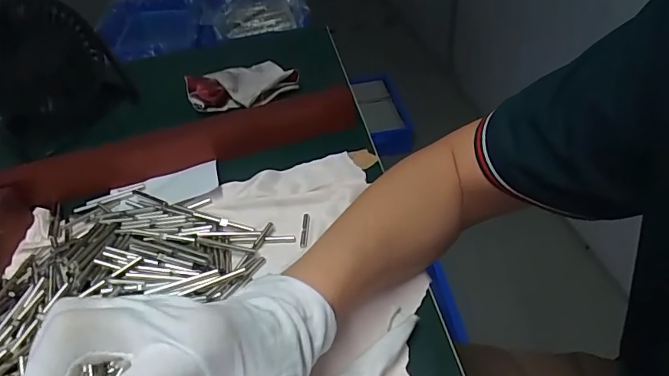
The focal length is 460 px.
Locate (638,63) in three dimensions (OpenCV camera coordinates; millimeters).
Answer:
(153, -63, 233)

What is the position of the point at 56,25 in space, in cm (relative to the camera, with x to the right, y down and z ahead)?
(-30.2, -17.6, 50.2)

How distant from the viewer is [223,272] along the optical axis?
1.148ft

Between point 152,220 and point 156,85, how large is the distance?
0.990ft

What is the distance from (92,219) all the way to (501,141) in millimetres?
347

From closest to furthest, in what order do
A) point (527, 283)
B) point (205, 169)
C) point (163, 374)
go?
point (163, 374) → point (205, 169) → point (527, 283)

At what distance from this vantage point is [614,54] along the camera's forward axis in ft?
0.818

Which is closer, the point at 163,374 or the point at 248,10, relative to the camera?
the point at 163,374

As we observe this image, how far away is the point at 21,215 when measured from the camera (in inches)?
16.34

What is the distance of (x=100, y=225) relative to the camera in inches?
15.39

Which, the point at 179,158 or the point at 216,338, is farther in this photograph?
the point at 179,158

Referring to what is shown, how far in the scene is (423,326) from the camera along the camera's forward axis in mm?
302

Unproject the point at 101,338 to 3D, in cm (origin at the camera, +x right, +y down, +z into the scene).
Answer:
(-8.9, 5.7, 17.7)

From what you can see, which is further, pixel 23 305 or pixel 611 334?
pixel 611 334

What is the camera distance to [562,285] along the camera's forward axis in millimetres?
500

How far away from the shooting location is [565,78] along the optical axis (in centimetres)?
27.2

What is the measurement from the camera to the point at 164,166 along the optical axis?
1.475ft

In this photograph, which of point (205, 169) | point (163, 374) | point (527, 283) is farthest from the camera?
point (527, 283)

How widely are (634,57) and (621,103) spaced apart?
0.023 metres

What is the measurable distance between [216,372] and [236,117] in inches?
11.82

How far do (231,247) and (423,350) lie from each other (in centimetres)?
16.6

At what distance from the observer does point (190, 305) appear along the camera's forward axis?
19.4 centimetres

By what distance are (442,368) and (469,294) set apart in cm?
24.0
